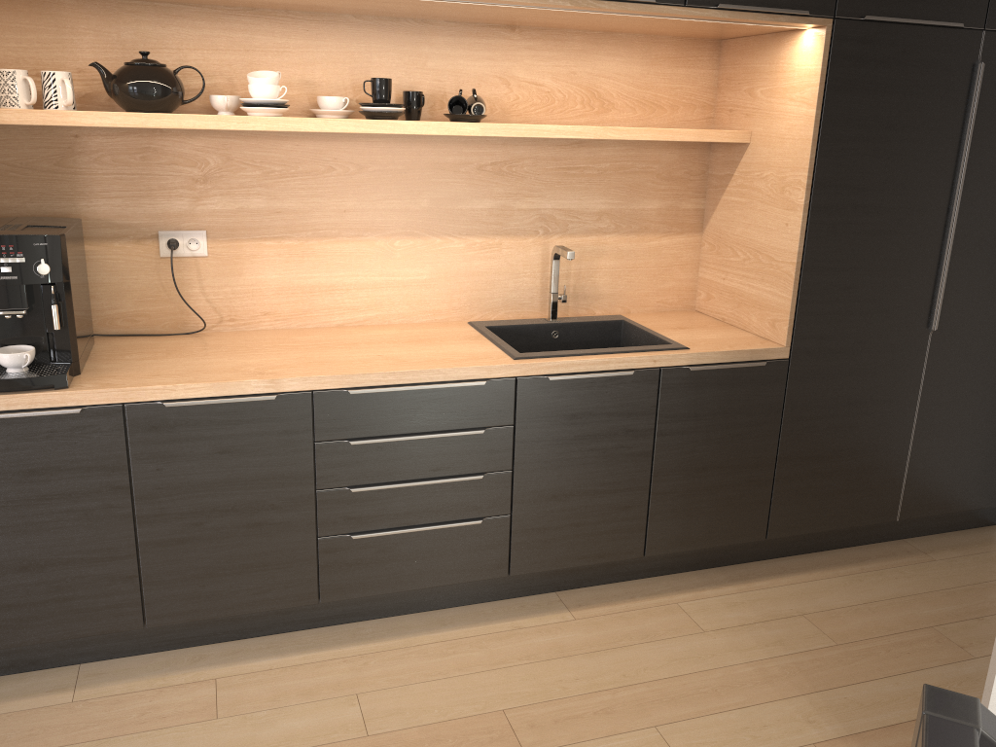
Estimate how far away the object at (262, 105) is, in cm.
260.9
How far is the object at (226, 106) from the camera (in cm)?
265.5
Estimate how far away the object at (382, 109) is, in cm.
273.6
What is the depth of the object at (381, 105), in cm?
273.3
